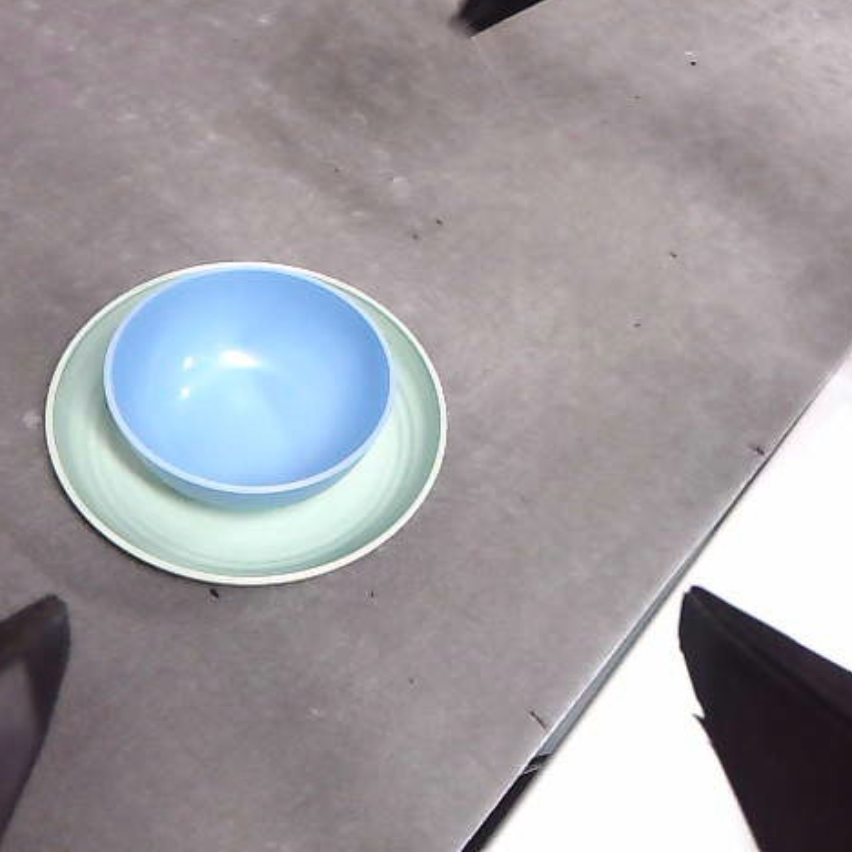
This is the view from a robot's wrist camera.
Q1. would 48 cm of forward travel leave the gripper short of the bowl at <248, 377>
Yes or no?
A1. No

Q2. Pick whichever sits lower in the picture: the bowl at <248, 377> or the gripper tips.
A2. The gripper tips

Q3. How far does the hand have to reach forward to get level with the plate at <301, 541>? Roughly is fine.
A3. 25 cm

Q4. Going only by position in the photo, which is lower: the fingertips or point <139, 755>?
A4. Point <139, 755>

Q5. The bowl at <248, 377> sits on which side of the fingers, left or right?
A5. Left

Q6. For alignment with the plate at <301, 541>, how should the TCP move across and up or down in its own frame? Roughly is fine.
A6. Left 4 cm and down 13 cm

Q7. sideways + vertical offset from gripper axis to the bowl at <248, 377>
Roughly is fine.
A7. Left 7 cm and down 7 cm

